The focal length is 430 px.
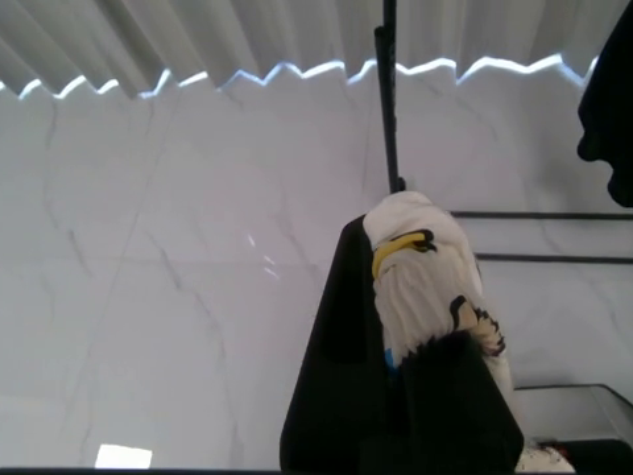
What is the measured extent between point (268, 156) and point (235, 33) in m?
0.430

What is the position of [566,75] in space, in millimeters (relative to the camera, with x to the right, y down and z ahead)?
(882, -572, 1469)

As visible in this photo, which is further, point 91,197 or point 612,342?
point 91,197

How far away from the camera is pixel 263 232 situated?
1389mm

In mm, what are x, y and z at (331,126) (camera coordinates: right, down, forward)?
(52, -397, 1530)

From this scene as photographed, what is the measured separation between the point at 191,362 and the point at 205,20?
1.117m

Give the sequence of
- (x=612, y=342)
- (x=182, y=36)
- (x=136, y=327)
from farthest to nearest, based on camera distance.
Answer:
(x=182, y=36)
(x=136, y=327)
(x=612, y=342)

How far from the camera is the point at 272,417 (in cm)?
113.2

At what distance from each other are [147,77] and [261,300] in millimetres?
1035

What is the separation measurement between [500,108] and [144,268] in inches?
51.48

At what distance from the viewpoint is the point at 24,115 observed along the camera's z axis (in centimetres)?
179.2

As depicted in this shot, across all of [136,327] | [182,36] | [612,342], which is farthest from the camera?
[182,36]

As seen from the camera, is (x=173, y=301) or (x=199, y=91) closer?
(x=173, y=301)

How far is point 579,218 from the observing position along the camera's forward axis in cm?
123.4

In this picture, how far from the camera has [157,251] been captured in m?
1.417

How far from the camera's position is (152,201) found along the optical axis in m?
1.510

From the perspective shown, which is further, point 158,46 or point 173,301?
point 158,46

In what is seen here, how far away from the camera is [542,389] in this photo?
94.0cm

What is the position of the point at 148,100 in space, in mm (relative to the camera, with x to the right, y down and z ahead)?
(-666, -541, 1721)

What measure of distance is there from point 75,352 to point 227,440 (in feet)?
1.801

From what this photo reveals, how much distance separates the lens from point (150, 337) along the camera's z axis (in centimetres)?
128.3

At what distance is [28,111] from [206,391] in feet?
4.674

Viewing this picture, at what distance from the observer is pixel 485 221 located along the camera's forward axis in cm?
128.8
